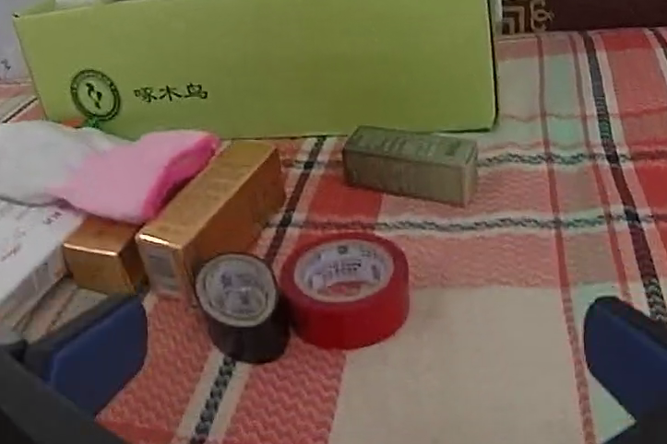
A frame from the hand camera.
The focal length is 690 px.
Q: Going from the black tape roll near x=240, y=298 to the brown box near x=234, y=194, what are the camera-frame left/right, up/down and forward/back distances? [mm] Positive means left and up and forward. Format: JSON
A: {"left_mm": 10, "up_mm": 33, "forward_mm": 46}
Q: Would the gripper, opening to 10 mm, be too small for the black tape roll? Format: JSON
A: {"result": true}
